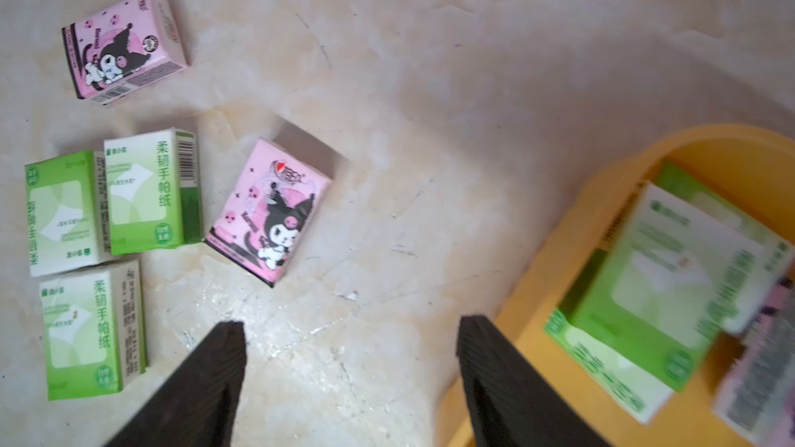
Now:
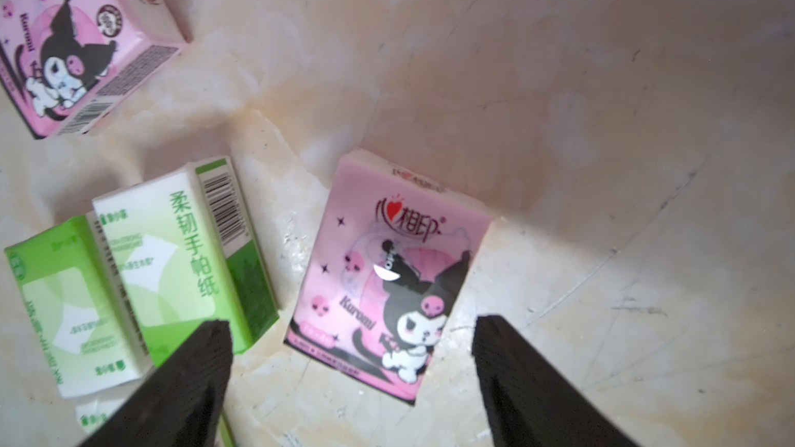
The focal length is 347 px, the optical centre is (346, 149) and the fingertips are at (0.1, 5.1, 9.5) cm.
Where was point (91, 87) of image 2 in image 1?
[126, 75]
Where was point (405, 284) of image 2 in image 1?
[278, 207]
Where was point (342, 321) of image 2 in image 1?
[240, 227]
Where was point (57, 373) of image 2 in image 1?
[35, 255]
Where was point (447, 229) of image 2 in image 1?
[305, 180]
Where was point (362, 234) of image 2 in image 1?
[261, 177]
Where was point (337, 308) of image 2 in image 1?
[239, 218]
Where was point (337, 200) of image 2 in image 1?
[252, 158]
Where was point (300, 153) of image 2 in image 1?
[239, 140]
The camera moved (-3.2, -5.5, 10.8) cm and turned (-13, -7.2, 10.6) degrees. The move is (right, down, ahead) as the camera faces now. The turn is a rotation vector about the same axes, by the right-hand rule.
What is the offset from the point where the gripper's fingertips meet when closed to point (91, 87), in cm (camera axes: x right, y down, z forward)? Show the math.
In image 1: (126, 75)
Lens distortion: small
Without the rotation = (126, 75) rotated by (13, 7.2, -10.6) degrees = (155, 35)
Parallax in x = 155 - 91 = 64 px
Pixels from centre = 155 - 346 = -191 px
Depth = (focal length * move right - pixels from centre * move ahead) / parallax = (347 * (-3.2) - (-191) * 10.8) / 64 = (-1110.4 - (-2062.8)) / 64 = 952.4 / 64 = 14.9 cm
Right of the camera = (x - centre x) * depth / focal length = (91 - 346) * 14.9 / 347 = -10.9 cm
Down from the camera = (y - centre y) * depth / focal length = (87 - 149) * 14.9 / 347 = -2.7 cm
Offset = (right, down, depth) - fingertips = (-10.9, -2.7, 14.9) - (0.1, 5.1, 9.5) = (-11.0, -7.8, 5.4) cm
Would the fingertips close on that exact spot? no
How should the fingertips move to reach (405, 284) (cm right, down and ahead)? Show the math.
In image 1: (278, 207)
Lens distortion: small
Without the rotation = (278, 207) rotated by (13, 7.2, -10.6) degrees = (327, 135)
Parallax in y = 135 - 284 = -149 px
Pixels from centre = 135 - 149 = -14 px
Depth = (focal length * move down - pixels from centre * move ahead) / parallax = (347 * (-5.5) - (-14) * 10.8) / (-149) = (-1908.5 - (-151.2)) / (-149) = -1757.3 / (-149) = 11.8 cm
Right of the camera ≈ 2.0 cm
Down from the camera ≈ 4.3 cm
Offset = (right, down, depth) - fingertips = (2.0, 4.3, 11.8) - (0.1, 5.1, 9.5) = (1.9, -0.8, 2.3) cm
Would the fingertips close on that exact spot? no
